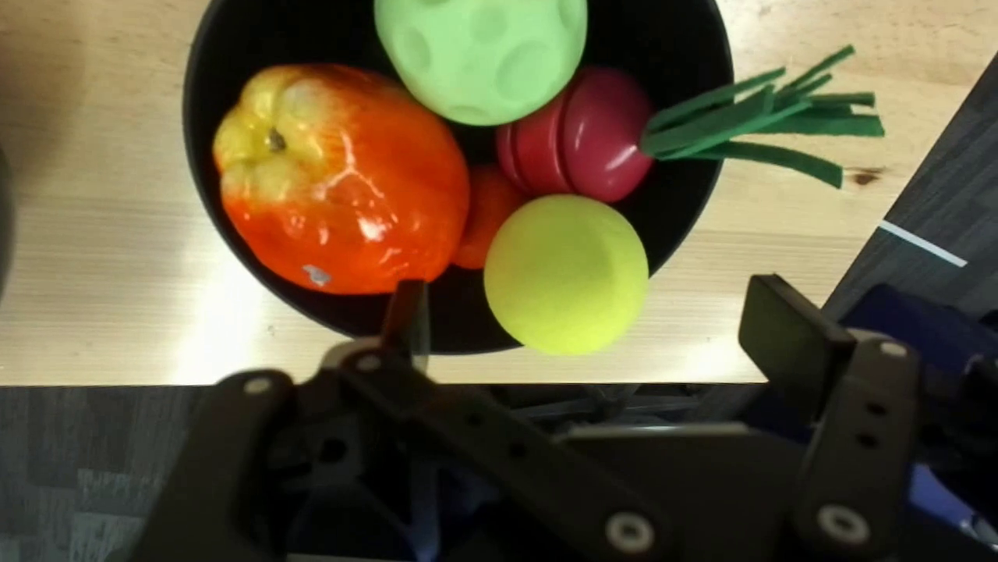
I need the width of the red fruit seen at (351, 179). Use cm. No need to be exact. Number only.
8
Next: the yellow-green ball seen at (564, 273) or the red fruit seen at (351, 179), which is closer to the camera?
red fruit
